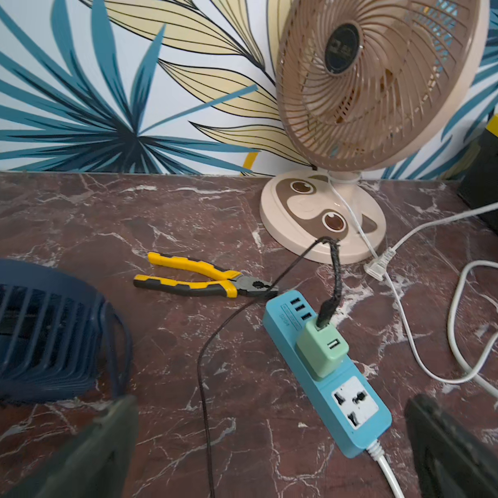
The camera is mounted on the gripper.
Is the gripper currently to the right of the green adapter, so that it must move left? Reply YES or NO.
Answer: NO
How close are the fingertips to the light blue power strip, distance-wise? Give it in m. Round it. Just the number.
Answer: 0.20
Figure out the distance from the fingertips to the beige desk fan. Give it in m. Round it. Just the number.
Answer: 0.33
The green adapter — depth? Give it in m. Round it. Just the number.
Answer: 0.25
